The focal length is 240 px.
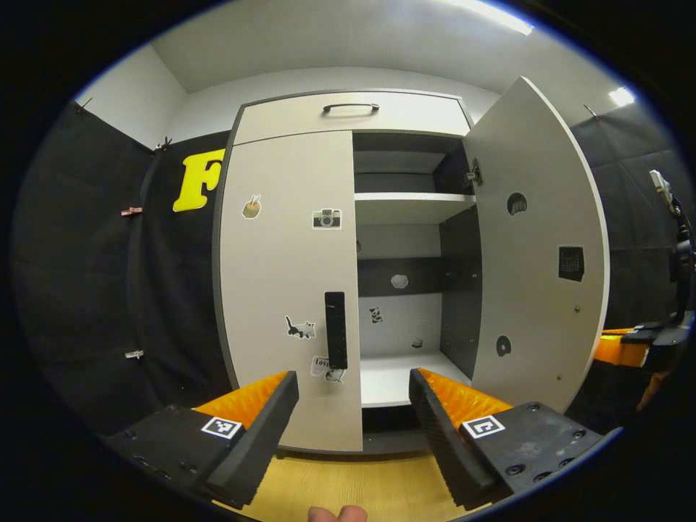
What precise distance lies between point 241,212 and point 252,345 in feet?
0.936

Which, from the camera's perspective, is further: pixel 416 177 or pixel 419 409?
pixel 416 177

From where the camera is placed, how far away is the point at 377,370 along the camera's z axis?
0.566 metres

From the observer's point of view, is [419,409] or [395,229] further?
[395,229]

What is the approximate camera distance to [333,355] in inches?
13.58

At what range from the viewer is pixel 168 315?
74.3 cm

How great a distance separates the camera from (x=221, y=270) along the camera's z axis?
393mm

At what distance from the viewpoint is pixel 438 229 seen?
67.5 cm

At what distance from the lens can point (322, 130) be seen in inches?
15.66

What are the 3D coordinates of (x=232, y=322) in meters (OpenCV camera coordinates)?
(-0.221, 0.131, 0.389)

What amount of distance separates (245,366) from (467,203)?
587 mm

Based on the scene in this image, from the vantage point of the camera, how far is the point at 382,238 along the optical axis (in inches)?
27.04

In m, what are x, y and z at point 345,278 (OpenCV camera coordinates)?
(-0.004, 0.032, 0.382)

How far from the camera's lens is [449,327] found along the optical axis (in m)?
0.599

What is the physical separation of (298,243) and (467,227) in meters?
0.369

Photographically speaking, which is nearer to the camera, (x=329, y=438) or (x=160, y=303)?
(x=329, y=438)

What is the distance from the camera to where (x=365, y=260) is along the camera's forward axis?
68.7cm

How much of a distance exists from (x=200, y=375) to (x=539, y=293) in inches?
45.99

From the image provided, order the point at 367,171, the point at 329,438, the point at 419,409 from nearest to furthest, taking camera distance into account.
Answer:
1. the point at 419,409
2. the point at 329,438
3. the point at 367,171

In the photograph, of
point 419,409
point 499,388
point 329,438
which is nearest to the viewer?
point 419,409

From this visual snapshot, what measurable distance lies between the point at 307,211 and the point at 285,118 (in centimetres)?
26.5

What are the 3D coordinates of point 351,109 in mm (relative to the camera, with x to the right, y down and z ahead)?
(5, -369, 397)

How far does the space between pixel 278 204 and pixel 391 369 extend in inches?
21.28
